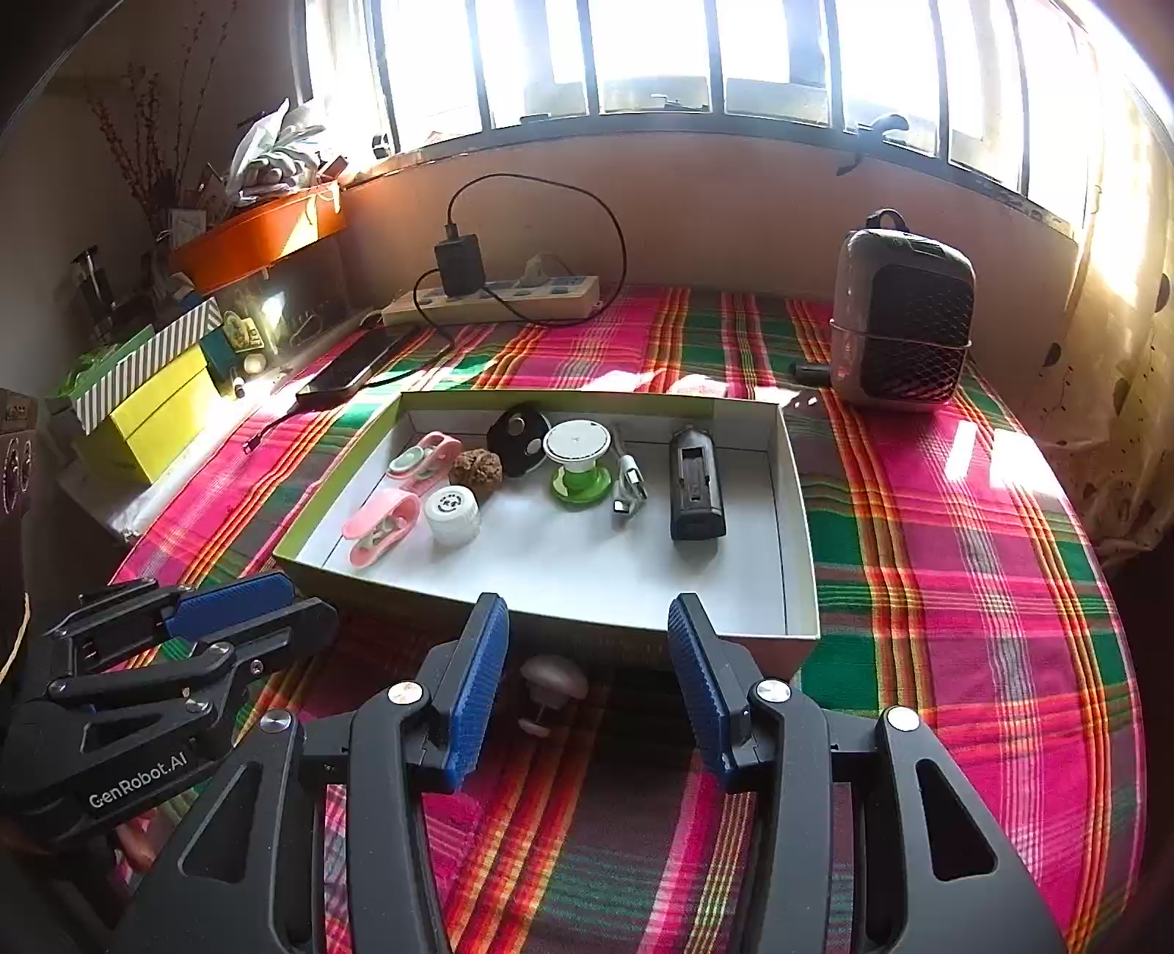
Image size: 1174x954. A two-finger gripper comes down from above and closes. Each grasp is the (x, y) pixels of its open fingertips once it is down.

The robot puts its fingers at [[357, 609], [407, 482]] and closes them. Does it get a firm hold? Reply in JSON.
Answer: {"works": false, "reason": "blocked"}

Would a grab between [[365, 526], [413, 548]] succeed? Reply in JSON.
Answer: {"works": true}

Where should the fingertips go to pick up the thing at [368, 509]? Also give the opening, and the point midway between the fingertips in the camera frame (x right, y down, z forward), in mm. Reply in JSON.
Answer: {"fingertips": [[345, 550], [393, 569]], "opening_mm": 37, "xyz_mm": [-111, 35, 214]}

